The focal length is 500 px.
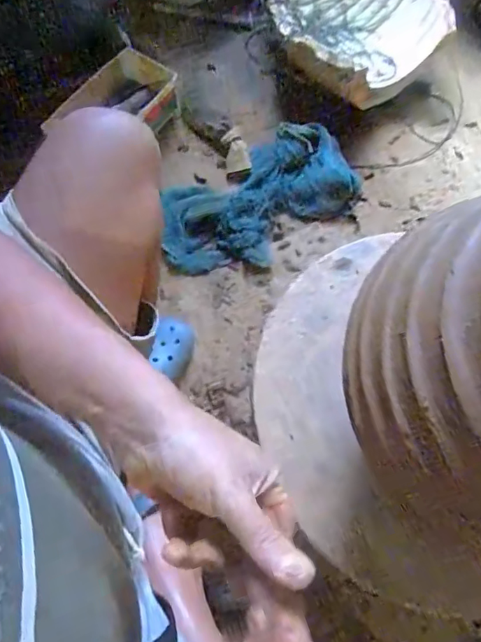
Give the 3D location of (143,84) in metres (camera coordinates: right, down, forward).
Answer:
(-0.185, -0.453, 0.928)

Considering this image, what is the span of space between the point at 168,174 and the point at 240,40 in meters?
0.327

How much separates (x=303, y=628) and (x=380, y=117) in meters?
0.913

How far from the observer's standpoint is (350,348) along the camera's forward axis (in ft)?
1.318

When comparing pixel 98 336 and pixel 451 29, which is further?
pixel 451 29

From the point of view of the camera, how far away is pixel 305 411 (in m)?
0.547

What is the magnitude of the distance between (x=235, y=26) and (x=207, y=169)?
319mm

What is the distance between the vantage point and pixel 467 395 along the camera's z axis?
28.8 cm

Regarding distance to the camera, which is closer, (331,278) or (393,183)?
(331,278)

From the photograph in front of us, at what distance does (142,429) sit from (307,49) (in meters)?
0.774

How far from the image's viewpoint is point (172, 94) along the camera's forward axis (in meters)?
0.919

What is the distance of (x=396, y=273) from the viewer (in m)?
0.376

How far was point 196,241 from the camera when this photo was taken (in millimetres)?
876

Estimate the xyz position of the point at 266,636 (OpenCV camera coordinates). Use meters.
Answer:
(0.013, 0.162, 0.275)

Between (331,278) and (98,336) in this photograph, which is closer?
(98,336)

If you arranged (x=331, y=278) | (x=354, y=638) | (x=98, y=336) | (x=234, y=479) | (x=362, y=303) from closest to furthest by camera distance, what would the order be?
(x=234, y=479) → (x=98, y=336) → (x=362, y=303) → (x=331, y=278) → (x=354, y=638)

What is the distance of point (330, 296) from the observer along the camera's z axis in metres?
0.595

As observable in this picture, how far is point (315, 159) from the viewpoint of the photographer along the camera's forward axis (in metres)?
0.880

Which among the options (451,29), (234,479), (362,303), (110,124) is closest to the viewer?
(234,479)

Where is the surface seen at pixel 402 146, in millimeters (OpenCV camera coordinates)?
(315, -340, 972)

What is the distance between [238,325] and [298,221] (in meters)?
0.226

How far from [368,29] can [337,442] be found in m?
0.857

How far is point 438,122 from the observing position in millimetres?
987
